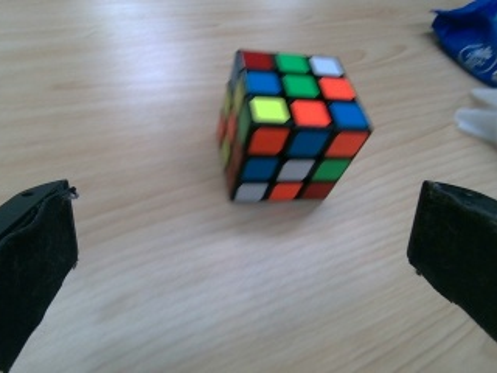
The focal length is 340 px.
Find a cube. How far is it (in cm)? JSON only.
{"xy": [294, 126], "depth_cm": 14.2}
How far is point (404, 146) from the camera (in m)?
0.229
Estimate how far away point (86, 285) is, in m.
0.147
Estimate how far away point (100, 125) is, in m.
0.205
